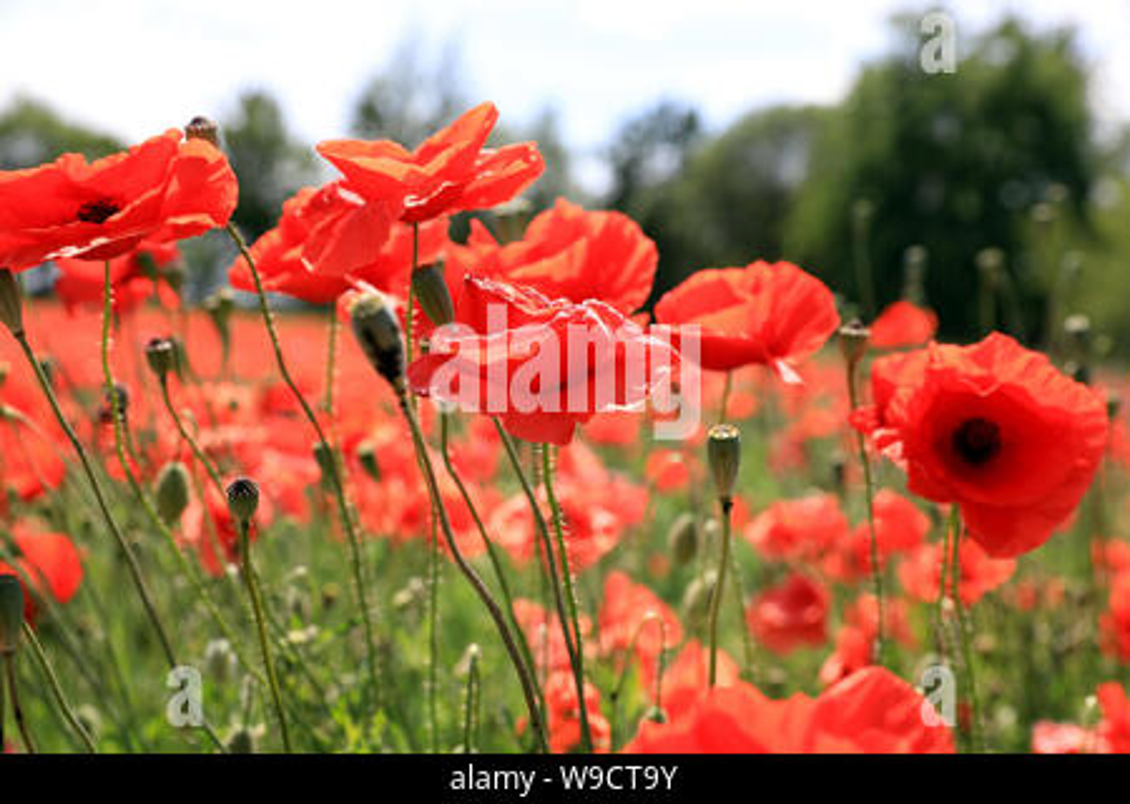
Prompt: What's the distance from my viewpoint to the red poppy flower at (802, 722)? Answer in a sentence.
Response: Its depth is about 35.5 cm.

Prompt: Give me a length estimate for the poppy seed pod at (380, 337). Tell me briefly.
Response: Roughly 2.5 cm.

Prompt: Farther one, the green stem at (327, 450) or the poppy seed pod at (380, 337)? Answer in a sentence.
Response: The more distant is the green stem.

Prompt: How long is the red poppy flower at (802, 722)? Answer in a sentence.
Response: I'd put the red poppy flower at (802, 722) at 7.1 cm.

